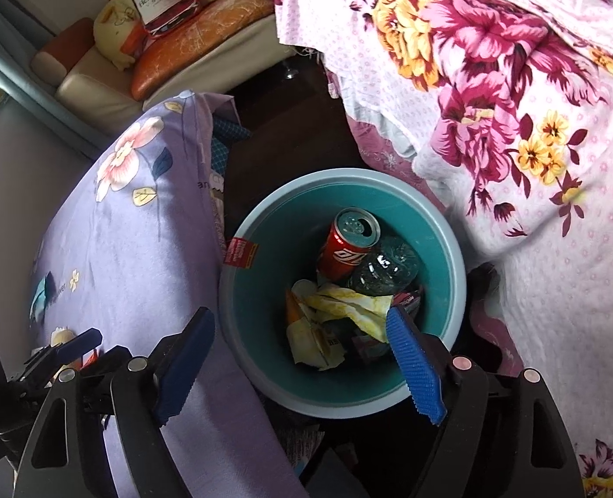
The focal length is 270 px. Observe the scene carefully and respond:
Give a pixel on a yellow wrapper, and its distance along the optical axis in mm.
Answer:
(349,303), 312 mm

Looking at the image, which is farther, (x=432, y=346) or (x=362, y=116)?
(x=362, y=116)

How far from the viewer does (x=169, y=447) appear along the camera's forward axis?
17.4cm

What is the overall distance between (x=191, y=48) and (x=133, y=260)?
876 mm

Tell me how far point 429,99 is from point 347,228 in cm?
16.8

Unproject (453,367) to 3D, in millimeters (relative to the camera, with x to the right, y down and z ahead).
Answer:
(47, 38, 70)

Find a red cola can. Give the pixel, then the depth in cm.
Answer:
(346, 249), 29.2 cm

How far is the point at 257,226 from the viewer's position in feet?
0.932

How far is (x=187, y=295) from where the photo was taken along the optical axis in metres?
0.219

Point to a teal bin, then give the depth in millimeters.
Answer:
[445, 238], 209 millimeters

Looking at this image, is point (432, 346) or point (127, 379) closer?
point (127, 379)

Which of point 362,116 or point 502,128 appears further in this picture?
point 362,116

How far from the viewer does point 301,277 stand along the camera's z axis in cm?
40.1

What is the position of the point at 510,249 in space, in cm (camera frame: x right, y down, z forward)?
(17.9, 0.2, 18.7)

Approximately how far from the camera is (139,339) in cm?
22.1

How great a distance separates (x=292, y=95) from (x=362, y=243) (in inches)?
38.59

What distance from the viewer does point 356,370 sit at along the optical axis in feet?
1.007

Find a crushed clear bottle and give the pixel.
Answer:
[387,266]

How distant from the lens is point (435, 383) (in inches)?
2.67

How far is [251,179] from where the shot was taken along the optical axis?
0.968 meters

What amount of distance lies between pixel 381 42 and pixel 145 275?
0.361 meters
